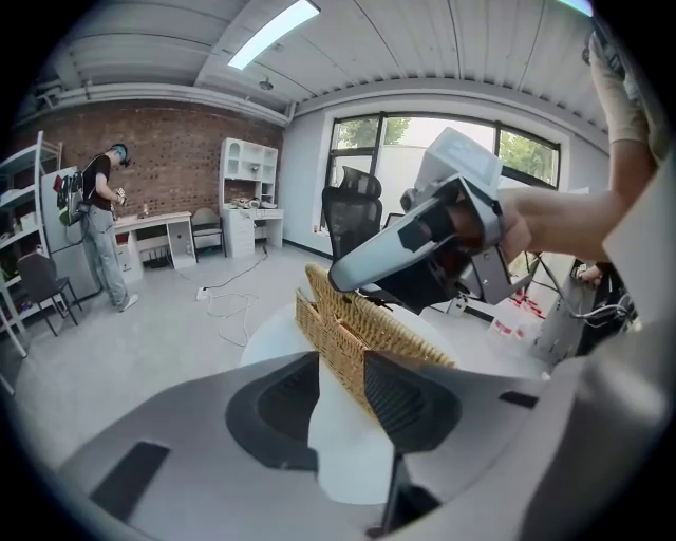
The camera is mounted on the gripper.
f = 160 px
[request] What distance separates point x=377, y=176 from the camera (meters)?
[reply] around 2.331 m
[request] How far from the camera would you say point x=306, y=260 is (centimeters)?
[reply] around 265.7 cm
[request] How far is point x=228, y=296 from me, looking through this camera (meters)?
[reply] around 1.443 m
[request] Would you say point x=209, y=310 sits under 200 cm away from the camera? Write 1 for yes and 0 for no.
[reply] 1
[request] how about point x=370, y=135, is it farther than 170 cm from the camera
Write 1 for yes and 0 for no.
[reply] 1
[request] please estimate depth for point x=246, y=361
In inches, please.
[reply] around 10.3 in
